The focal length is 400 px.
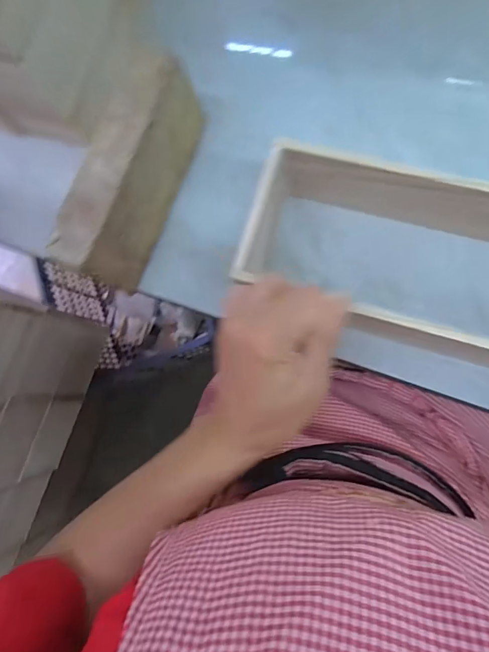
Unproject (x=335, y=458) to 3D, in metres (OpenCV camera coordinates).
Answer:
(0.081, 0.118, 0.357)

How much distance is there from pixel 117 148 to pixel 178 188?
0.309 ft

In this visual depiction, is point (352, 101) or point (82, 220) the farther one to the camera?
point (352, 101)

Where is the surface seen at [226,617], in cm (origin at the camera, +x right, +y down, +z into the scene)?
(-0.7, 12.2, 16.8)

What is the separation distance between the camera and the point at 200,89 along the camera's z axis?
43.4 cm

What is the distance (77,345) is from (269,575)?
50.4cm

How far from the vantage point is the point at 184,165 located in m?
0.425

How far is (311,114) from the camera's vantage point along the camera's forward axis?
43.1cm

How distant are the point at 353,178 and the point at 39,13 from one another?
29.5cm

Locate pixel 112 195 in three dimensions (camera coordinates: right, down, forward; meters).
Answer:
(-0.110, -0.109, 0.335)

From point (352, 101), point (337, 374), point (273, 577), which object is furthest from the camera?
point (337, 374)

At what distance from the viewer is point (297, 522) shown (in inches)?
8.27

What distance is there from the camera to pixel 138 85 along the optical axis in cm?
34.2

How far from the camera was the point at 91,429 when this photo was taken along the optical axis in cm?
113.5

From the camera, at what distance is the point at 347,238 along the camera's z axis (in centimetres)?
40.7

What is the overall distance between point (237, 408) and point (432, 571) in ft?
0.423

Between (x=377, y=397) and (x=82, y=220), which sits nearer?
(x=82, y=220)

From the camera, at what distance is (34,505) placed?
0.636 m

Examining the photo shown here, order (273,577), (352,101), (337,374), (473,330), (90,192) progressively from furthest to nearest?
1. (337,374)
2. (352,101)
3. (473,330)
4. (90,192)
5. (273,577)

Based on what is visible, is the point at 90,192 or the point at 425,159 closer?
the point at 90,192

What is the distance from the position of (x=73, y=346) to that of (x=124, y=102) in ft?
1.203

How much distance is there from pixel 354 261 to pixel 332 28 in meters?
0.256

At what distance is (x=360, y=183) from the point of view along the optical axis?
365 mm
